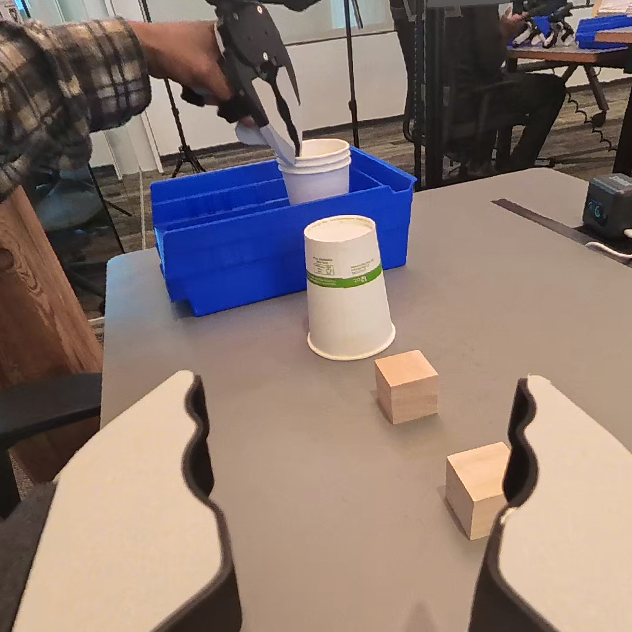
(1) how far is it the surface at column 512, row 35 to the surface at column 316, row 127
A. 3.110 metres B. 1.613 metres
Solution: A
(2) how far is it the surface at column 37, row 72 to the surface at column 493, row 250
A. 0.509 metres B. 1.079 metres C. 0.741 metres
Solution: A
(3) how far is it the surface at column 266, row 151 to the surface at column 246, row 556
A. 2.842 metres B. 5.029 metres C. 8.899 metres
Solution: B
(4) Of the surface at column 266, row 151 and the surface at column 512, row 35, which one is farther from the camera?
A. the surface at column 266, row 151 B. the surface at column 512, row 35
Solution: A
